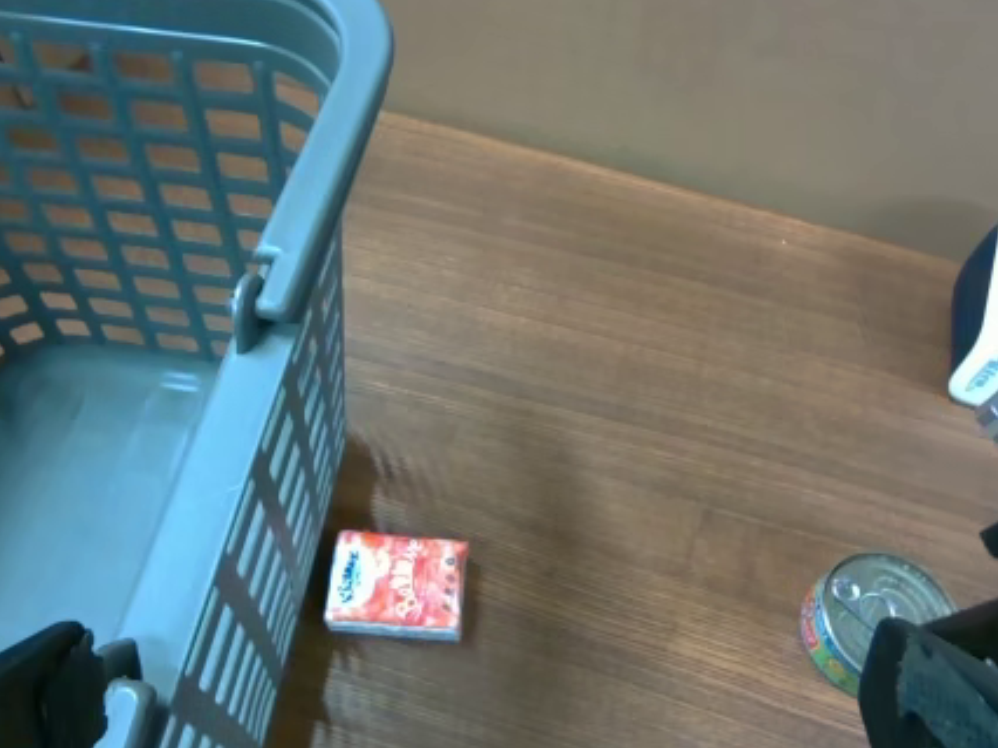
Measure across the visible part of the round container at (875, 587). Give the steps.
True size ≈ 7.8 cm
Edges: (812, 657), (918, 568)
Apparent size = sqrt((918 - 812)^2 + (657 - 568)^2) = 138 px
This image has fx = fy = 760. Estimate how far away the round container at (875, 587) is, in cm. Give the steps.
Depth = focal length * true size / apparent size = 760 * 7.8 / 138 = 43.0 cm
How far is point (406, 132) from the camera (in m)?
0.661
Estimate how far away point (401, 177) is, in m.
0.629
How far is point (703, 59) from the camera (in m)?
0.558
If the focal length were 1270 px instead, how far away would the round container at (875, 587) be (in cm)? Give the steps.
Depth = focal length * true size / apparent size = 1270 * 7.8 / 138 = 71.8 cm
